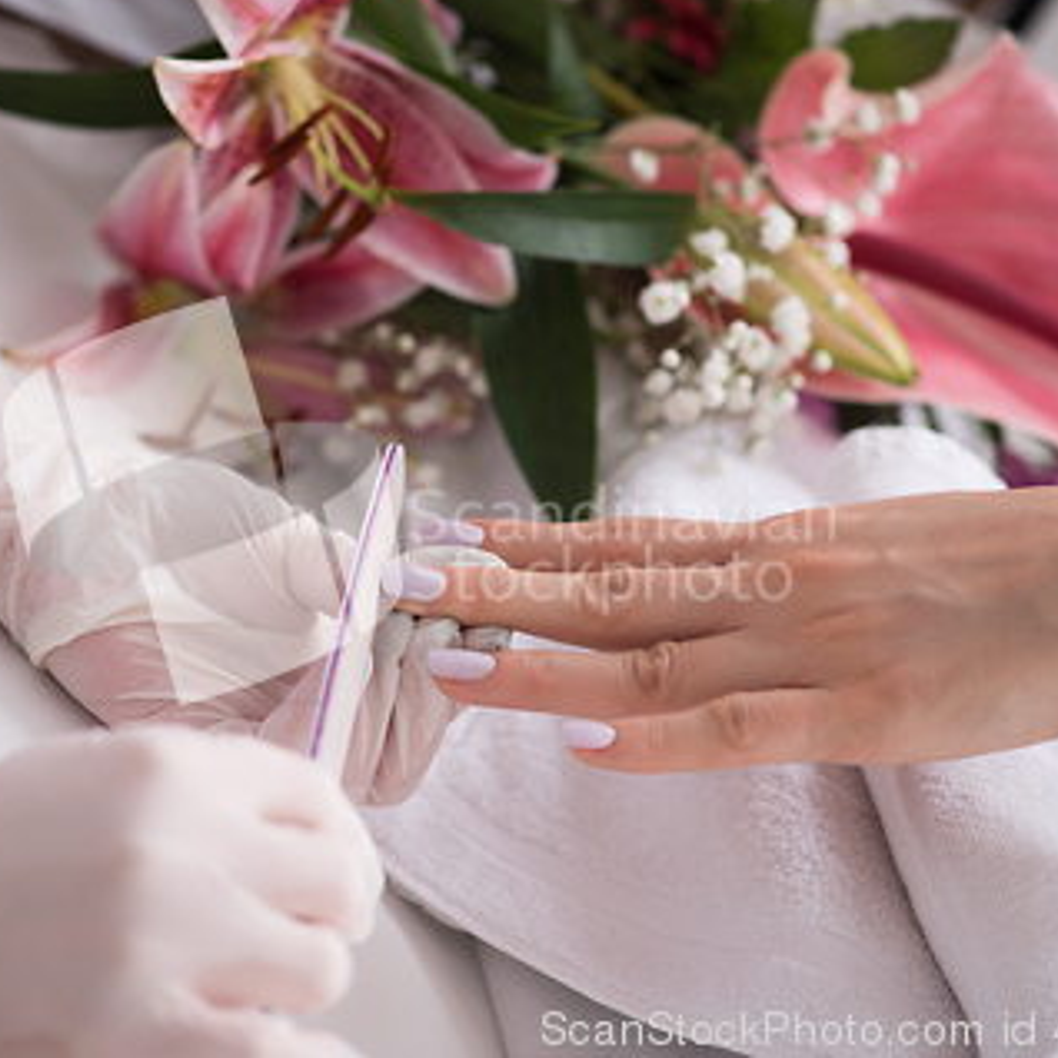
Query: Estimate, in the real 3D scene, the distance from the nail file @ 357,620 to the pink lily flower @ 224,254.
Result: Approximately 6.8 inches.
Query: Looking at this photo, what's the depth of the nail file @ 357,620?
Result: Depth: 13.6 inches.
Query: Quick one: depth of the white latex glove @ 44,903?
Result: It's roughly 11.0 inches from the lens.
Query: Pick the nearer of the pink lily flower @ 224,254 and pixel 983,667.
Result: Pixel 983,667 sits closer.
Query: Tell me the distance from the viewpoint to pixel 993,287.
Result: 20.6 inches.
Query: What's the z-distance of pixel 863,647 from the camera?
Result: That's 14.6 inches.
